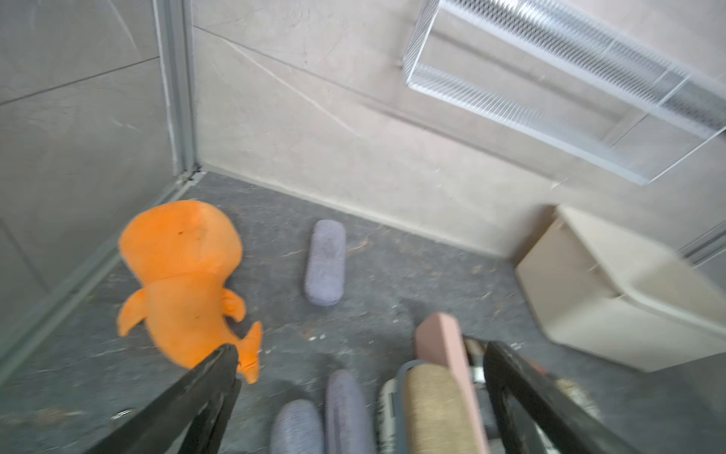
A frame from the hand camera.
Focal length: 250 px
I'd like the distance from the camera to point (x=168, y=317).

26.7 cm from the camera.

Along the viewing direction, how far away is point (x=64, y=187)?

About 31.1 cm from the camera.

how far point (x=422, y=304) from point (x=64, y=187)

Roughly 52.9 cm in a straight line.

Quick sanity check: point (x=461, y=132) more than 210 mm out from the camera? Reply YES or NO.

YES.

